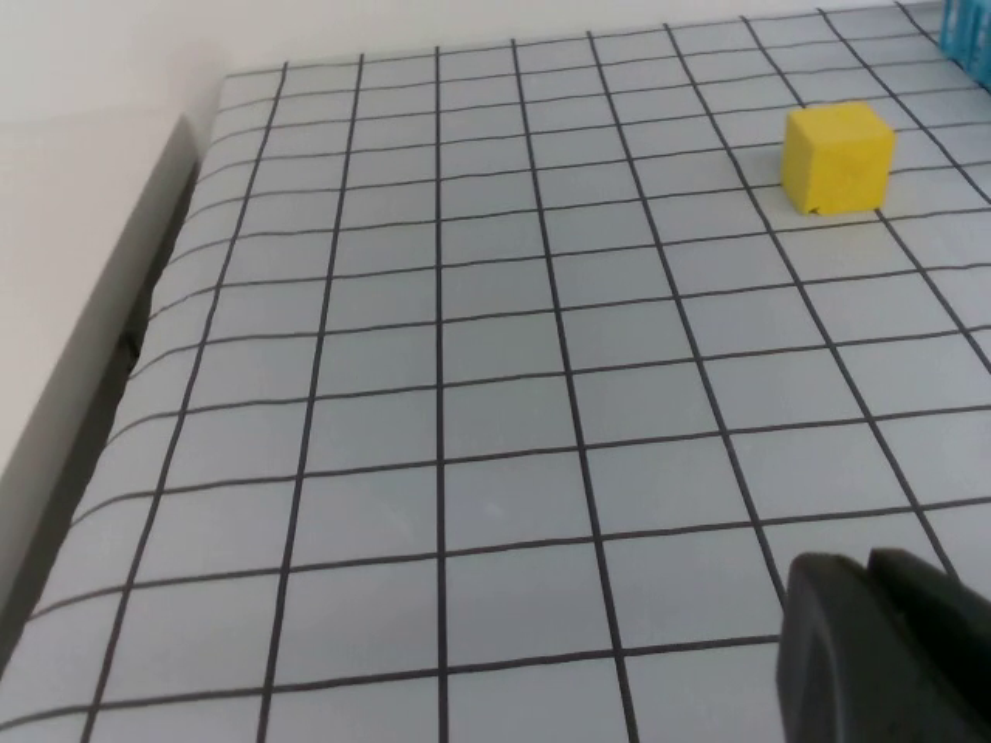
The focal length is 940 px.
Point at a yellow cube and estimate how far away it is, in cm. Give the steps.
Location: (835, 154)
Edges: (837, 102), (837, 214)
Span in pixels = 214 - 102 = 112 px
True span ≈ 5.1 cm
Depth = focal length * true span / span in pixels = 940 * 5.1 / 112 = 42.8 cm
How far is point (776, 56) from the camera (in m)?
0.572
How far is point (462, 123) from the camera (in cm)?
53.7
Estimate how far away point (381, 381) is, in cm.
36.0
